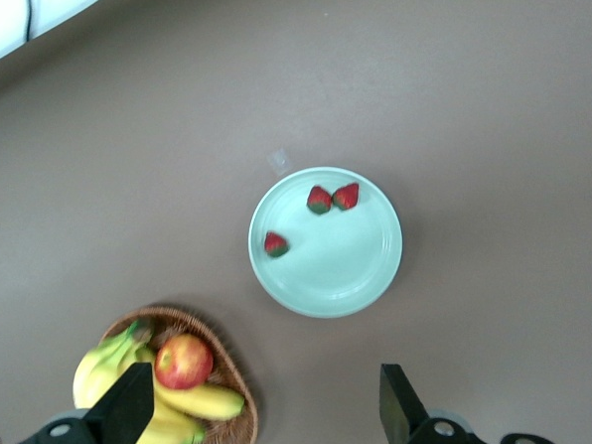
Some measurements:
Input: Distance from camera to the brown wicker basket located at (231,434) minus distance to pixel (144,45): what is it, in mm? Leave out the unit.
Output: 81
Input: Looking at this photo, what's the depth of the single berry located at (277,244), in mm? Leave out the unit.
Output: 505
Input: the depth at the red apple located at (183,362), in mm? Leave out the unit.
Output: 506
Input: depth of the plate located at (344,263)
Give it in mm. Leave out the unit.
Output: 518
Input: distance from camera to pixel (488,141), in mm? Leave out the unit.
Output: 477
